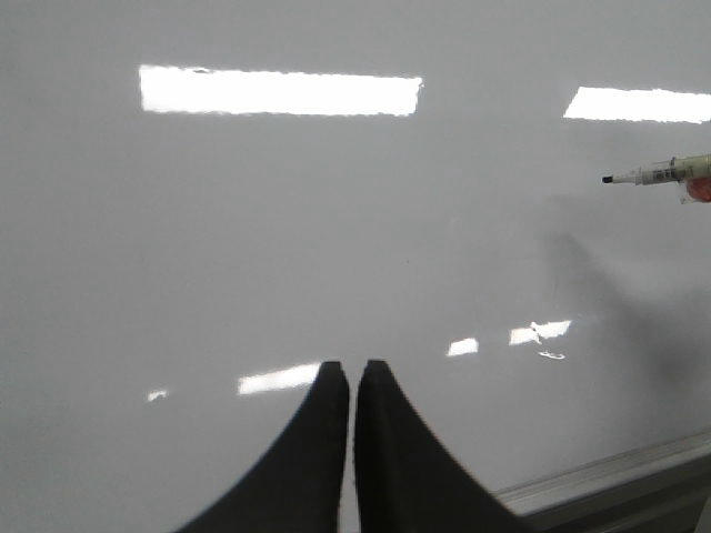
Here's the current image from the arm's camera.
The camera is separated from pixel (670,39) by 0.55 m.
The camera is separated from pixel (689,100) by 0.55 m.
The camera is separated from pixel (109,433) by 0.28 m.
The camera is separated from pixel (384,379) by 0.10 m.
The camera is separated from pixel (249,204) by 0.34 m.
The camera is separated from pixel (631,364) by 0.43 m.
